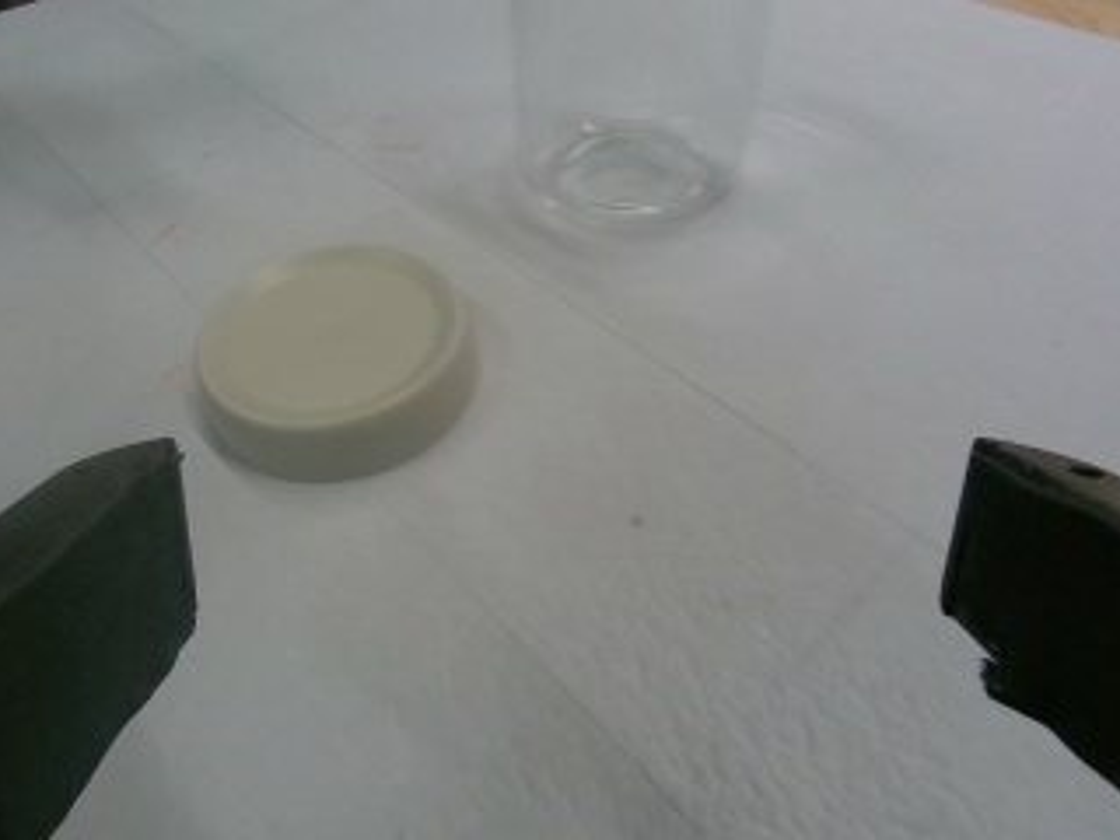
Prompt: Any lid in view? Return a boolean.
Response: True

